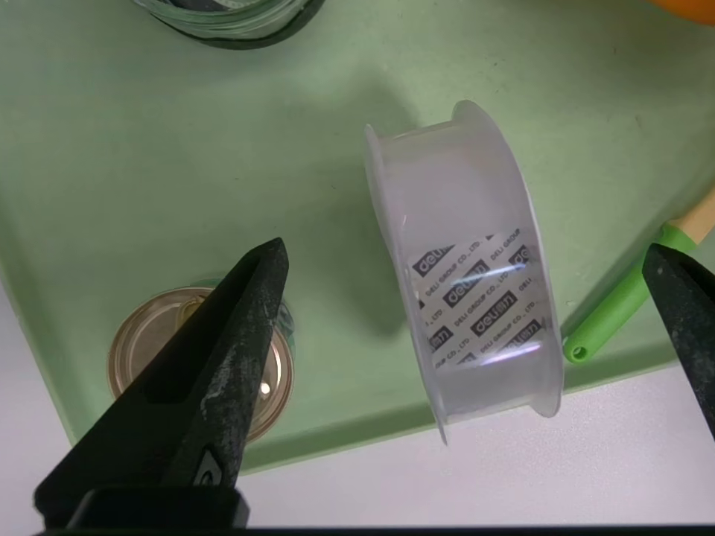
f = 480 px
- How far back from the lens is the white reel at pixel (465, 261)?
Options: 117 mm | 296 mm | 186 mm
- 117 mm
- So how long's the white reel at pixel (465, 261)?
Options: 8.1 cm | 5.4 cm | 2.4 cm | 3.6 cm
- 8.1 cm
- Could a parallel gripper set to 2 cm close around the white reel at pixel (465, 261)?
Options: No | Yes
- No
